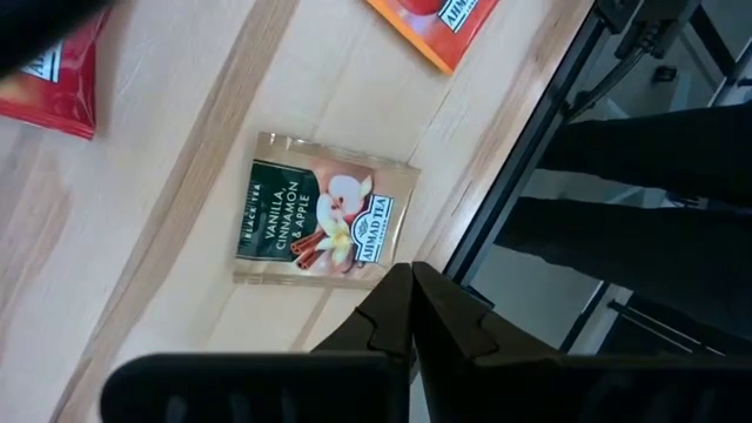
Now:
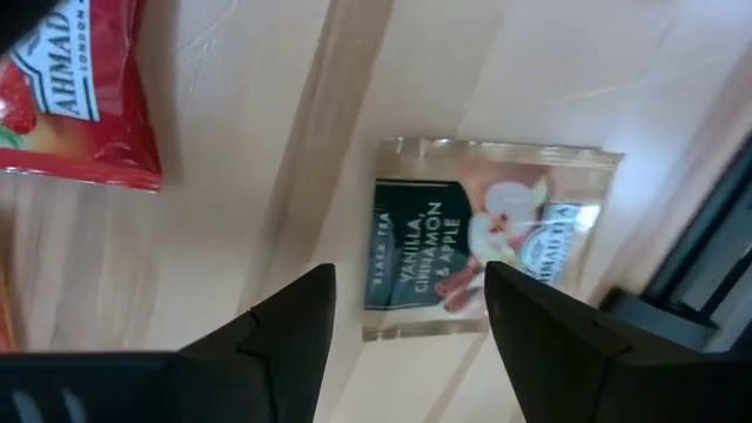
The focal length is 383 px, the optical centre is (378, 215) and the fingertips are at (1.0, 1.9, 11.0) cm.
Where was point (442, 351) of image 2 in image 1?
[296, 301]
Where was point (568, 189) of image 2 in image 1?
[385, 187]
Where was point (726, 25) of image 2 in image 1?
[478, 101]
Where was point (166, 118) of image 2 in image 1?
[106, 91]
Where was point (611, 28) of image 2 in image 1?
[411, 91]
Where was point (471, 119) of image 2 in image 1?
[323, 130]
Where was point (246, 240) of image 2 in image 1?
[151, 190]
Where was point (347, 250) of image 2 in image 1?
[228, 208]
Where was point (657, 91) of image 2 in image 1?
[441, 134]
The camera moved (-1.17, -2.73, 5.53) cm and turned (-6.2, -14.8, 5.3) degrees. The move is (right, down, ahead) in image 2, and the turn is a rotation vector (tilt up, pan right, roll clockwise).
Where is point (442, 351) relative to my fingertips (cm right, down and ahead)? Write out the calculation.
In image 1: (296, 301)
Lens distortion: small
Without the rotation = (296, 301) rotated by (6.2, 14.8, -5.3) degrees = (403, 259)
Parallax in y = 259 − 351 = -92 px
Pixels from centre = 259 − 215 = 44 px
Depth = (focal length × move down − pixels from centre × move ahead) / parallax = (383 × (-2.73) − 44 × 5.53) / (-92) = (-1045.59 − 243.32) / (-92) = -1288.91 / (-92) = 14.0 cm
Right of the camera = (x − centre x) × depth / focal length = (442 − 378) × 14.0 / 383 = 2.3 cm
Down from the camera = (y − centre y) × depth / focal length = (351 − 215) × 14.0 / 383 = 5.0 cm
Offset = (right, down, depth) − fingertips = (2.3, 5.0, 14.0) − (1.0, 1.9, 11.0) = (1.3, 3.1, 3.0) cm
Would closing now pinch that exact spot? no
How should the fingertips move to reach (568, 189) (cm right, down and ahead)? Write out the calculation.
In image 1: (385, 187)
Lens distortion: small
Without the rotation = (385, 187) rotated by (6.2, 14.8, -5.3) degrees = (483, 137)
Parallax in x = 483 − 568 = -85 px
Pixels from centre = 483 − 378 = 105 px
Depth = (focal length × move right − pixels from centre × move ahead) / parallax = (383 × (-1.17) − 105 × 5.53) / (-85) = (-448.11 − 580.65) / (-85) = -1028.76 / (-85) = 12.1 cm
Right of the camera = (x − centre x) × depth / focal length = (568 − 378) × 12.1 / 383 = 6.0 cm
Down from the camera = (y − centre y) × depth / focal length = (189 − 215) × 12.1 / 383 = -0.8 cm
Offset = (right, down, depth) − fingertips = (6.0, -0.8, 12.1) − (1.0, 1.9, 11.0) = (5.0, -2.7, 1.1) cm
Would closing now pinch that exact spot? no
